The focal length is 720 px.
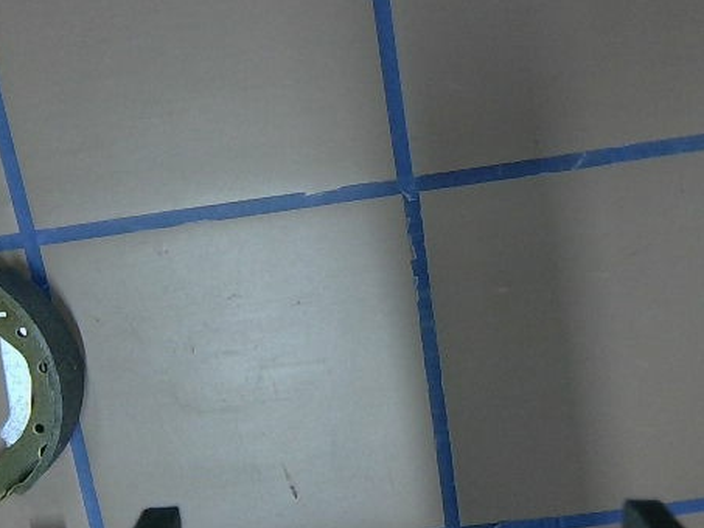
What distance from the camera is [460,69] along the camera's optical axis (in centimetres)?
42.5

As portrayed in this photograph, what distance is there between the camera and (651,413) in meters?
0.47

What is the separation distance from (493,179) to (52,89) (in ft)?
0.89

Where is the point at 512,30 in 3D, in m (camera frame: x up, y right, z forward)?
(0.136, 0.093, 0.420)

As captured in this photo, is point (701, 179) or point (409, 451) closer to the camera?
point (701, 179)

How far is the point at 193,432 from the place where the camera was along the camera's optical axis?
477mm

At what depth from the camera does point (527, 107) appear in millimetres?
429

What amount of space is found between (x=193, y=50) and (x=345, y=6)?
9.3 cm

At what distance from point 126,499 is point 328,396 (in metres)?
0.16

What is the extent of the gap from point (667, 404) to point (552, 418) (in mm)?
74

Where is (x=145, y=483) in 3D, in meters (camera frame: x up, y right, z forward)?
(-0.149, -0.140, 0.485)

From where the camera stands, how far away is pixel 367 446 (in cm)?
47.7

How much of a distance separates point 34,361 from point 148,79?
0.19m

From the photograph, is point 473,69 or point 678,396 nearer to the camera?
point 473,69

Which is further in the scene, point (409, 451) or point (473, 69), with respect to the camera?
point (409, 451)

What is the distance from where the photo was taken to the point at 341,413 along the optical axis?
18.60 inches

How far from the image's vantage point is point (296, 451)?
0.48 metres

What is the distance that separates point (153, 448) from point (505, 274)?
25.8 cm

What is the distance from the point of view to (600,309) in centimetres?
45.5

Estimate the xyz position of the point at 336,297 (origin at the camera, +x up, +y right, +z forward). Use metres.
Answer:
(-0.021, -0.010, 0.456)

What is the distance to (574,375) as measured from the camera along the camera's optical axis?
464 millimetres
